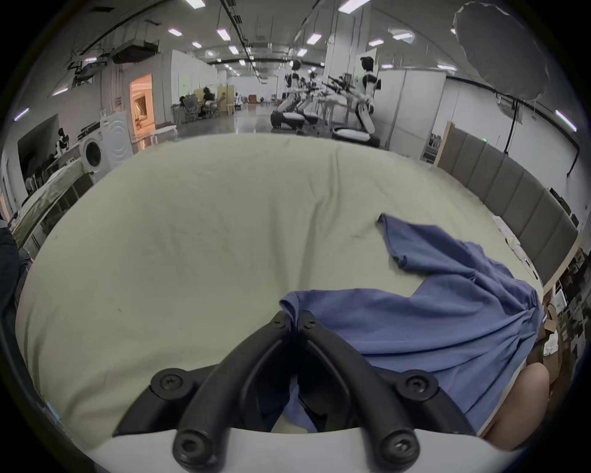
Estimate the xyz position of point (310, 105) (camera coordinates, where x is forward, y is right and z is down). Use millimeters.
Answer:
(4308, 434, -3973)

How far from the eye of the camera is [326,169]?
45.7 centimetres

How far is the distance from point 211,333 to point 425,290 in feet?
0.87

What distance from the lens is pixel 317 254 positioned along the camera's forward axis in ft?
0.74

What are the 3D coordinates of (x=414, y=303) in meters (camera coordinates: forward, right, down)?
(0.144, 0.121, 0.067)

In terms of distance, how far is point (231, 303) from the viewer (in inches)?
6.48

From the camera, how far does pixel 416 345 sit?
0.394 ft

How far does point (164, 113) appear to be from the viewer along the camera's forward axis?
4.20m

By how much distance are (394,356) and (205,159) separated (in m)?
0.61

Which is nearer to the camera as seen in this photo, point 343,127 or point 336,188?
point 336,188

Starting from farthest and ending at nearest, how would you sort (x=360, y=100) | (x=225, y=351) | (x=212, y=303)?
(x=360, y=100)
(x=212, y=303)
(x=225, y=351)

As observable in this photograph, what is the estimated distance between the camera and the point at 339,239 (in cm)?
25.2

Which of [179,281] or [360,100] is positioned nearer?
[179,281]

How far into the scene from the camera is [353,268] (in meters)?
0.21

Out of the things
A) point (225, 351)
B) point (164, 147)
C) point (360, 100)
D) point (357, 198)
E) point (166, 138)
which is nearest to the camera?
point (225, 351)

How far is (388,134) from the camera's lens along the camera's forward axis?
2846 millimetres

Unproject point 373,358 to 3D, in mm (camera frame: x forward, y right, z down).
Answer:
(120, 68, 106)

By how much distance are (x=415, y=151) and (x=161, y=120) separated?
26.255 ft

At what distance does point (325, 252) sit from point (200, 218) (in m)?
0.20

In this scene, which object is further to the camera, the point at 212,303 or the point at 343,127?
the point at 343,127

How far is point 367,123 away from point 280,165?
8.234 ft

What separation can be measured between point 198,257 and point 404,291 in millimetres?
271

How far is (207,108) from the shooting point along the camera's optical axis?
4818 millimetres
